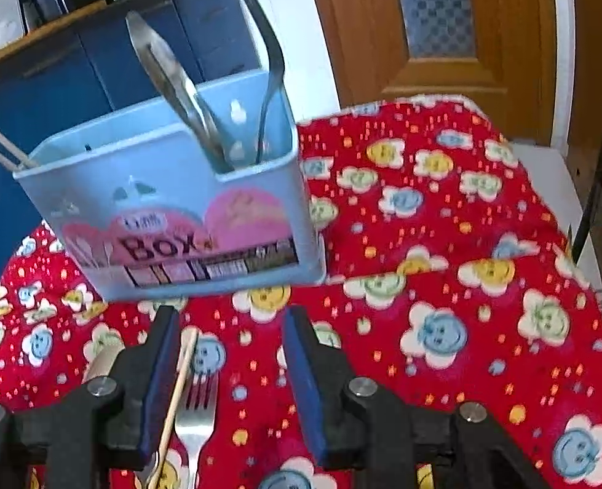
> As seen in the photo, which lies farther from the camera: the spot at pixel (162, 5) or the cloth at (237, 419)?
the spot at pixel (162, 5)
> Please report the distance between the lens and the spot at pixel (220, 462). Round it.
18 cm
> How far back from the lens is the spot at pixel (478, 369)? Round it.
18 cm
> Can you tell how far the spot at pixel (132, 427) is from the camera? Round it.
6 cm
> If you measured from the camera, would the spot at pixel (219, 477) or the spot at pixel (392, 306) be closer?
the spot at pixel (219, 477)
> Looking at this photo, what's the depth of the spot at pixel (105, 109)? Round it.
74 cm
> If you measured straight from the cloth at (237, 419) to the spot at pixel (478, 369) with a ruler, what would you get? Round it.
14 cm
